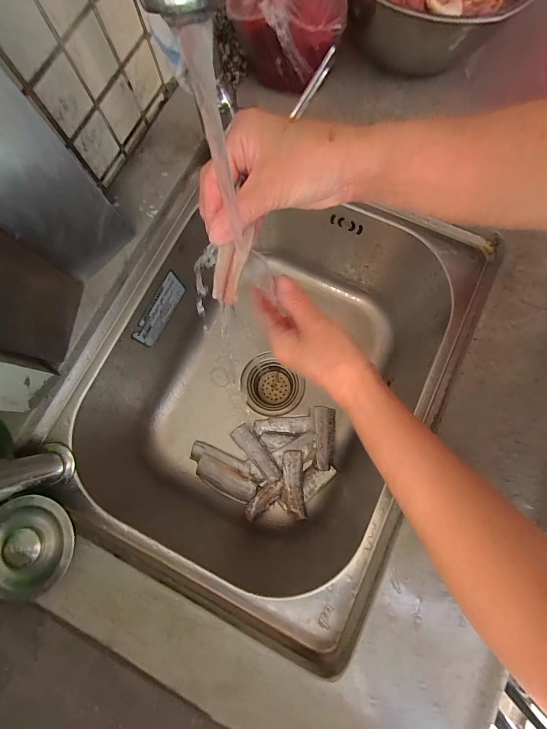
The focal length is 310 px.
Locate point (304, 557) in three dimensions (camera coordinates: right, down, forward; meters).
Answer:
(0.043, 0.272, 0.441)

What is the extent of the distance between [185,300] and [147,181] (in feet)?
0.512

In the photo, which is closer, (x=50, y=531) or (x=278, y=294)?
(x=278, y=294)

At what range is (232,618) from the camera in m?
0.283

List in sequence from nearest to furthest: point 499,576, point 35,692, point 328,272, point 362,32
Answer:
point 499,576
point 35,692
point 362,32
point 328,272

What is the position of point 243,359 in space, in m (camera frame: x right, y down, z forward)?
(-0.052, -0.009, 0.549)

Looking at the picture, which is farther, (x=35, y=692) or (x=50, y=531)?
(x=50, y=531)

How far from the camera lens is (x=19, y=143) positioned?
9.30 inches

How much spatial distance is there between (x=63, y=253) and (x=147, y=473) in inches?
11.84

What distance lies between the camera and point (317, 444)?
0.488 m

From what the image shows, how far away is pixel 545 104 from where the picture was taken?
0.214 meters

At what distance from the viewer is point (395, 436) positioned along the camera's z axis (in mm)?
224

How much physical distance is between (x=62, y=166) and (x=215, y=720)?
0.478m

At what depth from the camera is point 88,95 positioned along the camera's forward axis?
29.8 cm

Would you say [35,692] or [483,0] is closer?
[35,692]

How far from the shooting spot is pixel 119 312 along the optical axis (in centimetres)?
36.1

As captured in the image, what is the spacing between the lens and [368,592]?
0.940 feet

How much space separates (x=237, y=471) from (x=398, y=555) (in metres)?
0.264

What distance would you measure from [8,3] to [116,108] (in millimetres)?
116

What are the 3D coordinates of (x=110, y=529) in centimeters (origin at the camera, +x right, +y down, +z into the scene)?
(-16.7, 16.8, 32.0)

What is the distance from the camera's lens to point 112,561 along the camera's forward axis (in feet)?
0.947

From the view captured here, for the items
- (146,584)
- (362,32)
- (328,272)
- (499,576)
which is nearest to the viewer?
(499,576)

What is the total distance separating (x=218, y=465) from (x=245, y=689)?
25.9 centimetres
